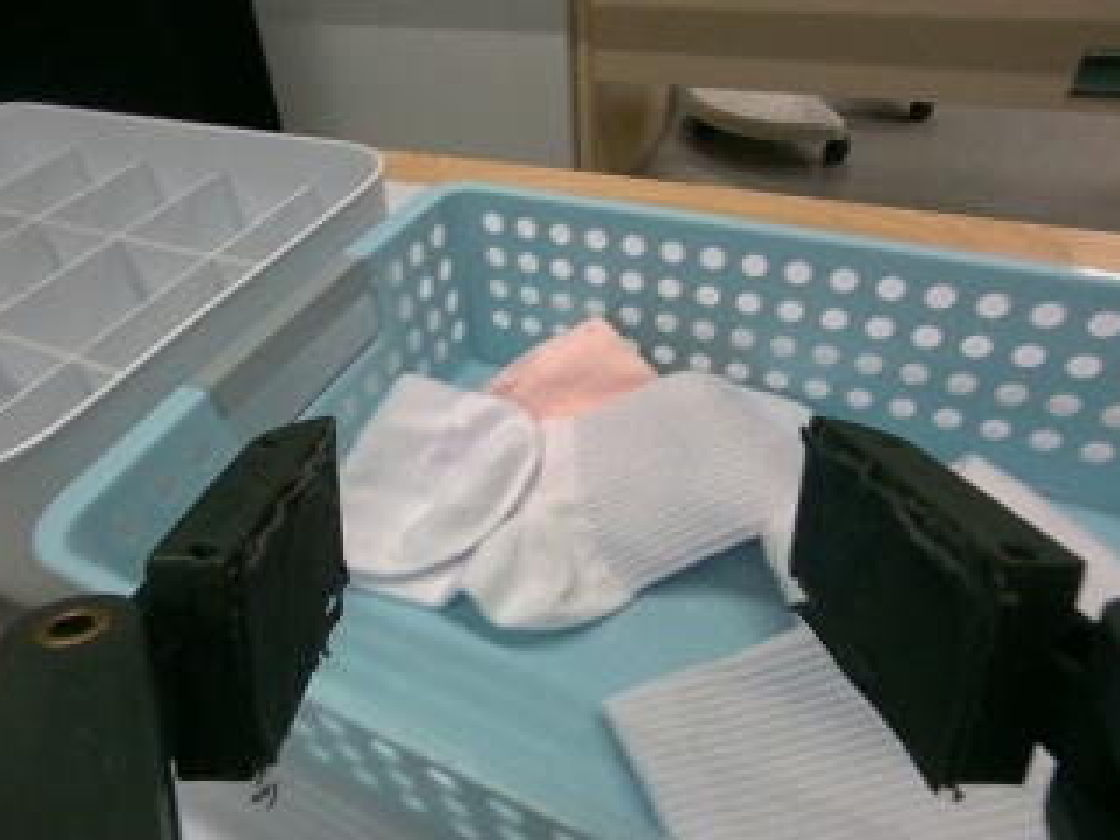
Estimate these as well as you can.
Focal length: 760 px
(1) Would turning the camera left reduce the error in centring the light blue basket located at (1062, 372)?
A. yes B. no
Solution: B.
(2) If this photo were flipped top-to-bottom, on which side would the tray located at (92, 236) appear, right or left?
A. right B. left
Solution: B.
